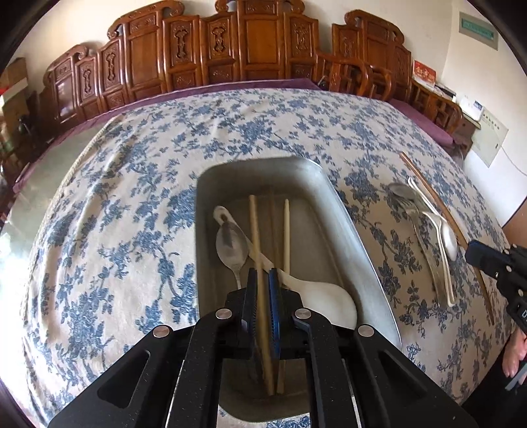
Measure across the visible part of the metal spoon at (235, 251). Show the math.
Physical span ≈ 2.8 cm
Opposite edges: (219, 257), (248, 248)
Span in pixels = sqrt((248 - 219)^2 + (257 - 248)^2) = 30 px
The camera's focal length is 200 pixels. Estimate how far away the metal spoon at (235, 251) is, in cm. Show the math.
Distance = focal length * physical span / span in pixels = 200 * 2.8 / 30 = 18.7 cm
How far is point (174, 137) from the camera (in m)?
0.331
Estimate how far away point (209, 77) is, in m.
0.921
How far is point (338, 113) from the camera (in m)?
0.417
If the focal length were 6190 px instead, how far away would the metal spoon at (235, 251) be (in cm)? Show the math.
Distance = focal length * physical span / span in pixels = 6190 * 2.8 / 30 = 577.7 cm
